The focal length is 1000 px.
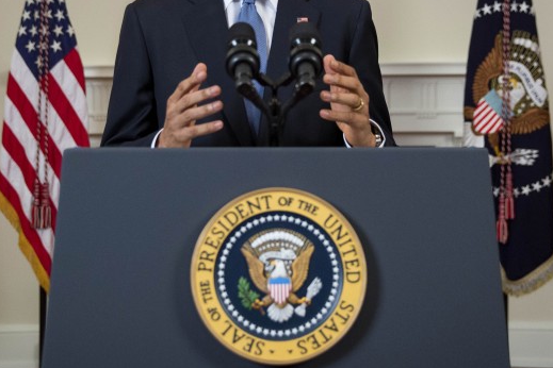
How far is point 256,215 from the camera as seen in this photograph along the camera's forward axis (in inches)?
53.0

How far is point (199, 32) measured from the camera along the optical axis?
2.03 metres

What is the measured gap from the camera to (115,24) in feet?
17.4

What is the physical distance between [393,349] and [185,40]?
0.93m

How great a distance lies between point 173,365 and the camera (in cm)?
134

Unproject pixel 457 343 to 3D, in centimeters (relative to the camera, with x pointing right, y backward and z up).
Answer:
(24, -135, -21)

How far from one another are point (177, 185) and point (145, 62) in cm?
78

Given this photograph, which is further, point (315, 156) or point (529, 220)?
point (529, 220)

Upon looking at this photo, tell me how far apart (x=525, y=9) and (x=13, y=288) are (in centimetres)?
306

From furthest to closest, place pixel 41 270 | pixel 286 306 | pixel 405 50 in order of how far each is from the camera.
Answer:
pixel 405 50, pixel 41 270, pixel 286 306

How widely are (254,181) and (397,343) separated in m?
0.29

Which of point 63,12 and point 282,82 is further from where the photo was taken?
point 63,12

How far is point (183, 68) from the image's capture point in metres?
2.03

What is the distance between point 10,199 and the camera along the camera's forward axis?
4.54 metres

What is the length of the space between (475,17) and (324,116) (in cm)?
306

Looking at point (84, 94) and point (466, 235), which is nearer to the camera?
point (466, 235)

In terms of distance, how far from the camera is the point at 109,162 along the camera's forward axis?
1.38 metres

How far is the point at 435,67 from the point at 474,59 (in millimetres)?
717

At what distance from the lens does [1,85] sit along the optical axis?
5.32 meters

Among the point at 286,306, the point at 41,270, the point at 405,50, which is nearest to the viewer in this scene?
the point at 286,306

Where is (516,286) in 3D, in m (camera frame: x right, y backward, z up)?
(1.08, -4.54, -0.46)

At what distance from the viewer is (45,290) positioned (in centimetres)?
451

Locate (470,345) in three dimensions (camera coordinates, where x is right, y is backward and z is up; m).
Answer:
(0.26, -1.35, -0.22)
